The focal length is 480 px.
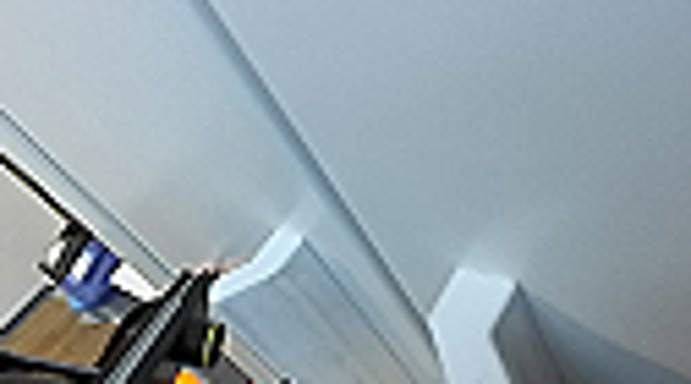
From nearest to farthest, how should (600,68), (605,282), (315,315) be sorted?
(600,68) < (605,282) < (315,315)

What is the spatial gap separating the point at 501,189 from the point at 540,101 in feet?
0.062

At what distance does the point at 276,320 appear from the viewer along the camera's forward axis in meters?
0.144

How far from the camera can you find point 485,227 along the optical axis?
8.7 centimetres

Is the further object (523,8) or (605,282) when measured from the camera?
(605,282)

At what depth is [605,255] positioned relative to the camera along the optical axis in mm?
74

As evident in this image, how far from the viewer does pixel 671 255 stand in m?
0.067

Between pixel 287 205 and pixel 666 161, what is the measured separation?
0.306 ft

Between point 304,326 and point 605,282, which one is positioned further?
point 304,326

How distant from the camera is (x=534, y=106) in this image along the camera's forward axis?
0.064 m

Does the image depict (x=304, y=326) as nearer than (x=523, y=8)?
No

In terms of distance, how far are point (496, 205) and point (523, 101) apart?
2.2cm

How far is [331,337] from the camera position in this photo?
0.500 ft

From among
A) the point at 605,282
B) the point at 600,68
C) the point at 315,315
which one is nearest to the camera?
the point at 600,68

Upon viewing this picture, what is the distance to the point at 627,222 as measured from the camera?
0.068 meters

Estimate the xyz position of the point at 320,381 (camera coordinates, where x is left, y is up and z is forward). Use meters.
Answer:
(0.008, -0.064, 0.158)

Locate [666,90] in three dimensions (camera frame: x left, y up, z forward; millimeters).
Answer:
(-35, 11, 53)

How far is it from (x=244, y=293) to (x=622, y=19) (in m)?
0.116

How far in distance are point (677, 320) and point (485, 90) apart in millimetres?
49

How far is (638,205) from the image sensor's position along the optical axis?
0.065 meters

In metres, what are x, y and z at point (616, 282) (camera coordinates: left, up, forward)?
(-0.044, -0.015, 0.077)

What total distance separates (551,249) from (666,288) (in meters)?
0.017

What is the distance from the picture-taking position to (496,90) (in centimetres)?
6.6
